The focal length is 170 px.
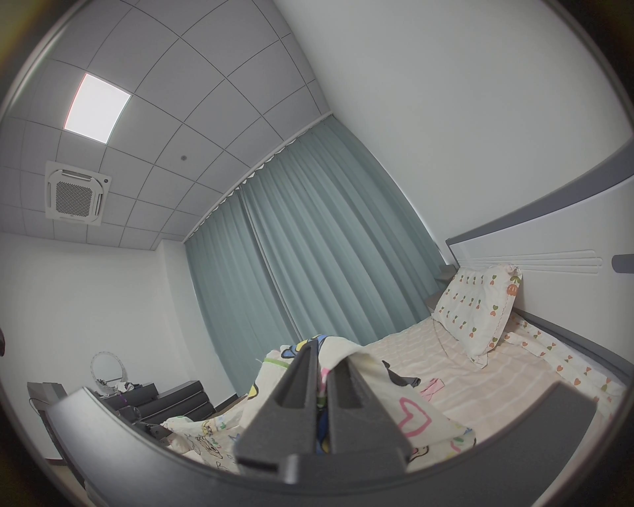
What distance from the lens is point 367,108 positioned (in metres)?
1.004

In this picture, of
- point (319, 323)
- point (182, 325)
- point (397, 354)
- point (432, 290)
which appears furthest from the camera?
point (182, 325)

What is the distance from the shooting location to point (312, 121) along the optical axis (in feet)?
6.330

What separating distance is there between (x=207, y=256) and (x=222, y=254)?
0.386m

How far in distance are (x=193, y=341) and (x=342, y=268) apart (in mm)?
2465

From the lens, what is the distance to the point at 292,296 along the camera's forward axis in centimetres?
188.4

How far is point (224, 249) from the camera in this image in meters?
2.332

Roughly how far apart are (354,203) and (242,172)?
1.668 metres

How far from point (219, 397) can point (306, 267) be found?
2.407 m

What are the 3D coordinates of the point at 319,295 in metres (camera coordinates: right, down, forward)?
(0.026, 0.443, 1.776)

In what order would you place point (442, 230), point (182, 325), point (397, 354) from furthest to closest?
1. point (182, 325)
2. point (442, 230)
3. point (397, 354)

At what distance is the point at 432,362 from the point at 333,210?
1.571 meters

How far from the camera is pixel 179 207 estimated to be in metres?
2.087

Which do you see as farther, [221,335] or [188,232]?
[188,232]

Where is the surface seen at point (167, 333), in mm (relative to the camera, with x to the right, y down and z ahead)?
(-2449, 1309, 2076)

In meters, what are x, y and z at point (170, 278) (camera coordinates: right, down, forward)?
(-2.381, 0.405, 2.243)

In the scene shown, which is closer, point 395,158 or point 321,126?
point 395,158

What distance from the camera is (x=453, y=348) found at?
614mm

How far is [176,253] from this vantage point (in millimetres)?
2537

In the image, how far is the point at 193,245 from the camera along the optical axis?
105.03 inches

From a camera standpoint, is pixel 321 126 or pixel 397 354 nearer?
pixel 397 354

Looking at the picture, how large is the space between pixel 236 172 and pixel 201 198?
680mm

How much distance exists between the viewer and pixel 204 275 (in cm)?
247.4
